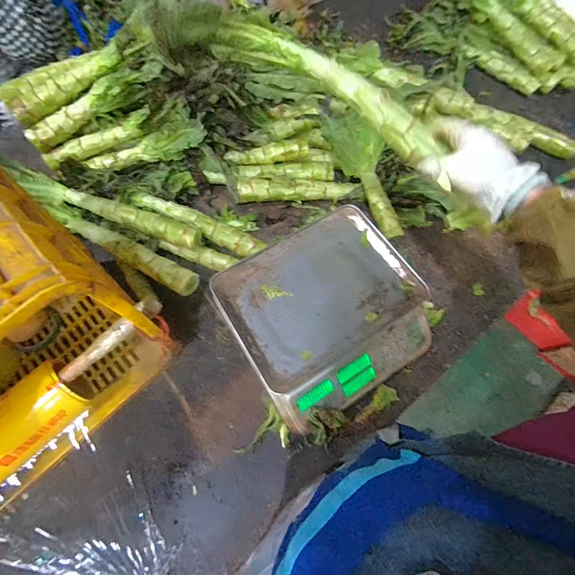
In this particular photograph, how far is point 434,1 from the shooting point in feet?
3.215

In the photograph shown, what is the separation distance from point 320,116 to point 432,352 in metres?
0.612

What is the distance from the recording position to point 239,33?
43.7 cm

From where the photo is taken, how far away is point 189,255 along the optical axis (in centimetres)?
65.3

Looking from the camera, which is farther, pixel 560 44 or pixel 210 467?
pixel 560 44

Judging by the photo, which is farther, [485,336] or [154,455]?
[485,336]

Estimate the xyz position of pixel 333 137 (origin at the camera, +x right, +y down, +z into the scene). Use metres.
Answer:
(0.113, -0.370, 0.736)

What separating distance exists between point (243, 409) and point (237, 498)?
5.37 inches

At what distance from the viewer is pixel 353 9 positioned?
1.135m

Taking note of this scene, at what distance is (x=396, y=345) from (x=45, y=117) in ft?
2.745

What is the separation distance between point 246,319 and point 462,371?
447 millimetres

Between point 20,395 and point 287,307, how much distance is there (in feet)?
1.334

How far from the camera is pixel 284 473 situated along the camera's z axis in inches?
20.20

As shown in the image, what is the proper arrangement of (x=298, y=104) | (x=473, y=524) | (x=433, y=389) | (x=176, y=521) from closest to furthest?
(x=473, y=524) < (x=176, y=521) < (x=433, y=389) < (x=298, y=104)

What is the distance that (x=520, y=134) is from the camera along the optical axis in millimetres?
832

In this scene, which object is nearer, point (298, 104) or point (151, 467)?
point (151, 467)

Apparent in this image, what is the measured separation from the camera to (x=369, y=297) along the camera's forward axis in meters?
0.548

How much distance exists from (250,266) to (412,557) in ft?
1.451

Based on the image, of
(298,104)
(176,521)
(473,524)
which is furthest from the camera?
(298,104)

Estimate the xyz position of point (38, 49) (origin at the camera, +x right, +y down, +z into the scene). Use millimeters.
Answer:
(-620, -590, 712)

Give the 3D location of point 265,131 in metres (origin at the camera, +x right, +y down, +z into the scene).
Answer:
(-0.057, -0.396, 0.750)

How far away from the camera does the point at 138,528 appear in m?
0.455

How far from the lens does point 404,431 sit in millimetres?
537
